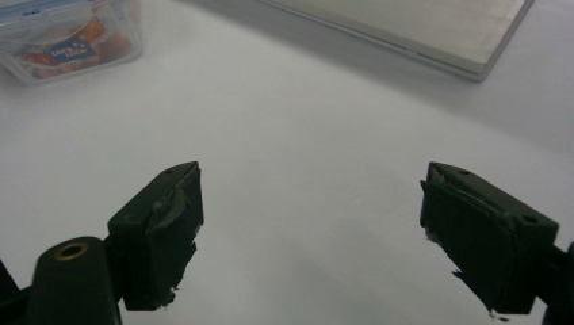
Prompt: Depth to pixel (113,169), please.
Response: 21.0 centimeters

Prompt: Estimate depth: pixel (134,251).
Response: 6.4 centimeters

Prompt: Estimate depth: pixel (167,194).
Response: 7.5 centimeters

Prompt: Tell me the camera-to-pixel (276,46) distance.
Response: 27.6 centimeters

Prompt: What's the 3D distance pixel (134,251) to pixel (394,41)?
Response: 25.3 centimeters

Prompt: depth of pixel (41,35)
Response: 23.4 centimeters

